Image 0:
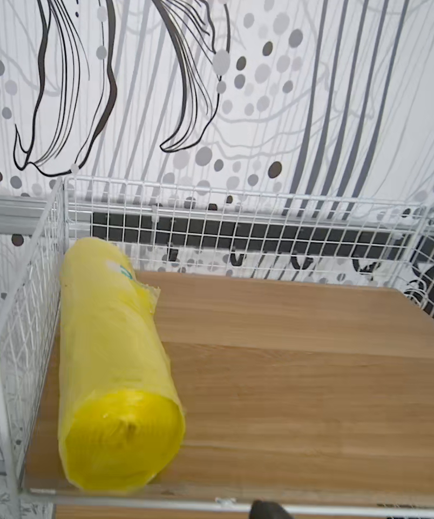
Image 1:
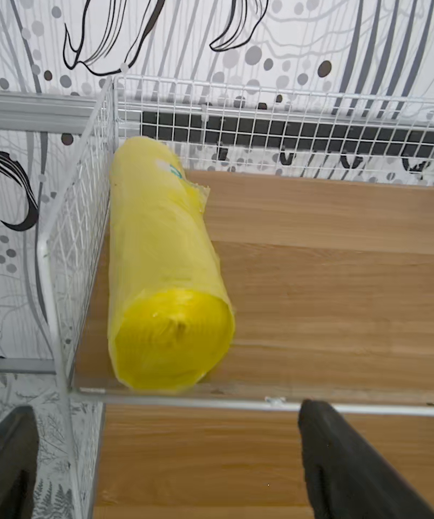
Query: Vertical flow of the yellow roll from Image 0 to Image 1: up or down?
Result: up
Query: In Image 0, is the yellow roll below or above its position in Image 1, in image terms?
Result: below
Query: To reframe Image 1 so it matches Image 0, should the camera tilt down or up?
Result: up
